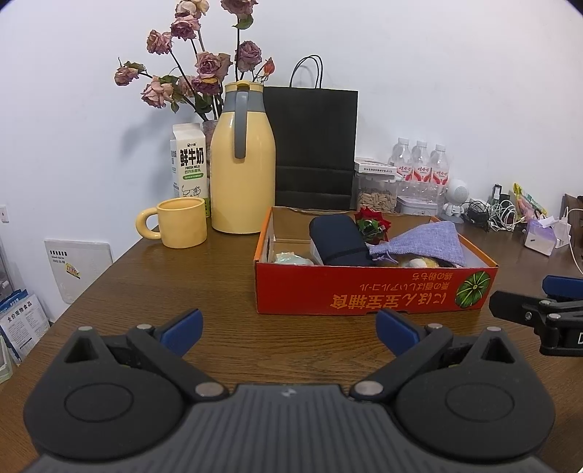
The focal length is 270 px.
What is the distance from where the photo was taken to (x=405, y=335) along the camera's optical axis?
10.4 centimetres

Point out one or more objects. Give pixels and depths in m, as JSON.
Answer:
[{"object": "wooden table", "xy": [182, 291], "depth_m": 0.351}]

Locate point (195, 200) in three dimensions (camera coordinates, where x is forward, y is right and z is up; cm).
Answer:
(52.2, -19.1, 8.5)

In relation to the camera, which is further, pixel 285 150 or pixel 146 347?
pixel 285 150

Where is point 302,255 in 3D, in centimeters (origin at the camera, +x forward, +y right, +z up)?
(46.9, 2.2, -2.1)

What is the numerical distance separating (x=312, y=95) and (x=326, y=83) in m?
0.125

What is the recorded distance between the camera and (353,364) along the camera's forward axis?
245 millimetres

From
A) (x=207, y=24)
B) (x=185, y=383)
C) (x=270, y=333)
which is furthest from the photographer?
(x=207, y=24)

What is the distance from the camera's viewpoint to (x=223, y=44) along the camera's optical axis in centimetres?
60.2

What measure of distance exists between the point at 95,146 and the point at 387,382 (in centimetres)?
100.7

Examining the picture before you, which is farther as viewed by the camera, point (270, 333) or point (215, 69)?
point (215, 69)

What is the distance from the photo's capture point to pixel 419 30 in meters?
0.561

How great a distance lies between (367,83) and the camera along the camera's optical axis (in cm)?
64.6

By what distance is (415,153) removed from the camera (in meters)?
0.704

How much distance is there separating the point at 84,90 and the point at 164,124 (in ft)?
1.265

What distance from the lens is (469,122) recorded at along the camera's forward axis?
0.667 m

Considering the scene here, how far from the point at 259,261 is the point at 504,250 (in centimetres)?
62.3

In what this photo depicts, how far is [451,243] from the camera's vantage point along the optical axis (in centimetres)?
32.3
